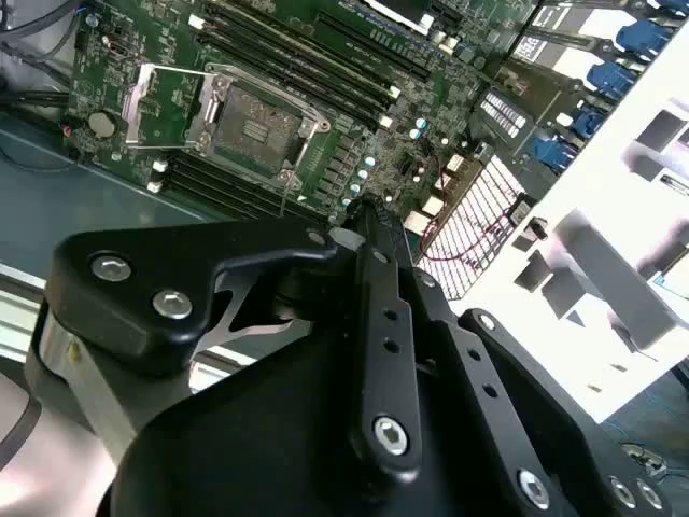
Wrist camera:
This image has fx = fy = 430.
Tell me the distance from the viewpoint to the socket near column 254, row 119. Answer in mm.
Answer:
approximately 334 mm
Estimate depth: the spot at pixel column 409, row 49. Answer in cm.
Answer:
approximately 30.5 cm
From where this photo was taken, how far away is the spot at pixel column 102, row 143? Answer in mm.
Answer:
approximately 352 mm
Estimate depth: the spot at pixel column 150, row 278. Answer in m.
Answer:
approximately 0.078 m
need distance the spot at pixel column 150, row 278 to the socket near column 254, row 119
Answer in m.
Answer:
approximately 0.281 m
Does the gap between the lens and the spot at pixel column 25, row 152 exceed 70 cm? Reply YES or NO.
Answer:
NO
